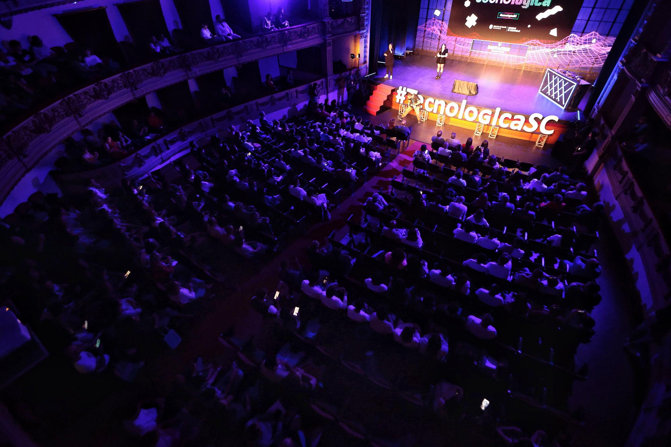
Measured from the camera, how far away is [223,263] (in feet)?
24.2

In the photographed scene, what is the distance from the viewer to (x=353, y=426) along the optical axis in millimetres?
4051

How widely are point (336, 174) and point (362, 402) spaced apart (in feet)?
20.1

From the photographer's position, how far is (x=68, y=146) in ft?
29.2

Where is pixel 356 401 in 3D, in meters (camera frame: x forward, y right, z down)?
(5.08, 0.34, 2.96)

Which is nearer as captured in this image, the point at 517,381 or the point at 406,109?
the point at 517,381

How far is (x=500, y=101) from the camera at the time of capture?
1266cm

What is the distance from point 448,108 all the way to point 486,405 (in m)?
11.1

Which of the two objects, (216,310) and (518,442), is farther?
(216,310)

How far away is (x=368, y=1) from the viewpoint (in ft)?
46.9

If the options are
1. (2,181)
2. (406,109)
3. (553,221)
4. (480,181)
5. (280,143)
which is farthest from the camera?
(406,109)

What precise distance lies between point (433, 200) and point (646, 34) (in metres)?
7.88

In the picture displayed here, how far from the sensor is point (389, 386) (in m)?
4.49

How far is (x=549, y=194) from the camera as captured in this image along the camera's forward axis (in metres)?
8.12

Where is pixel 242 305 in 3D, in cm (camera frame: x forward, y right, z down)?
(657, -201, 177)

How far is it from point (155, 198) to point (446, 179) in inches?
351

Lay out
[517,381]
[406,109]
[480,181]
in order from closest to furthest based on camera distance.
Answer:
[517,381] < [480,181] < [406,109]

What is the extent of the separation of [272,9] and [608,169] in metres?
14.3

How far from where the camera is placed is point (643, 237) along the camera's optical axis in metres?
6.62

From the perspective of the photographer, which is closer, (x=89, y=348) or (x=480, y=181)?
(x=89, y=348)

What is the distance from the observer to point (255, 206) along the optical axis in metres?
8.24

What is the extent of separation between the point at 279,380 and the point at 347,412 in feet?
4.16

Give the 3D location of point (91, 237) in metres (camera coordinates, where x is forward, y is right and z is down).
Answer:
(7.38, -5.88, 0.34)
